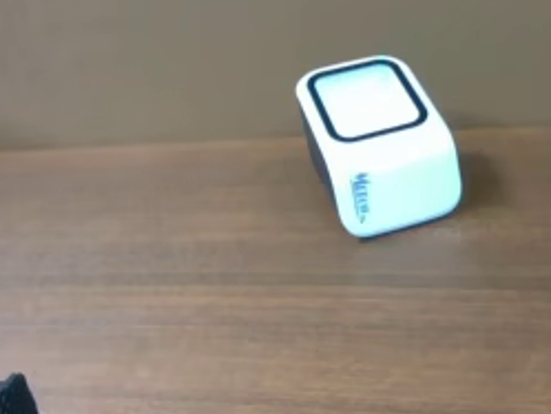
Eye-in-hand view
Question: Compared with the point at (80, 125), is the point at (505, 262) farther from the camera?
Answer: no

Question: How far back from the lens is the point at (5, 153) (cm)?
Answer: around 78.0 centimeters

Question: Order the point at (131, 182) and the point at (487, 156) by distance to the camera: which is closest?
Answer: the point at (487, 156)

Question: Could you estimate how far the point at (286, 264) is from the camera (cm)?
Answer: around 48.7 centimeters

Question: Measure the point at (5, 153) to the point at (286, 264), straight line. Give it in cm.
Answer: around 41.7 centimeters

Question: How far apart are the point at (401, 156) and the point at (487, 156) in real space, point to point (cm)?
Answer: around 12.4 centimeters

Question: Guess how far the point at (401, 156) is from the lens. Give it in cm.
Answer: around 47.4 centimeters

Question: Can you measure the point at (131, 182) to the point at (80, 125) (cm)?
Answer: around 12.8 centimeters

